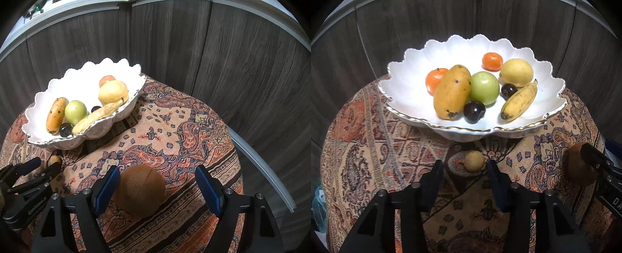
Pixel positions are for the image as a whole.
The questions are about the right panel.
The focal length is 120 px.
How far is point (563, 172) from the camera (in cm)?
11.7
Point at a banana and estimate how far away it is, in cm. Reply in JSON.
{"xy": [520, 101], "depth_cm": 13.4}
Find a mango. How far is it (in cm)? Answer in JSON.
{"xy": [452, 93], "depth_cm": 12.4}
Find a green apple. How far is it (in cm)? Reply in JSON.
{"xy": [485, 87], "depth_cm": 14.4}
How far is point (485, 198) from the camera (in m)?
0.110
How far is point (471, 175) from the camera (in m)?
0.125
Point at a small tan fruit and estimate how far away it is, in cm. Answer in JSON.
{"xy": [474, 161], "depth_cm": 11.7}
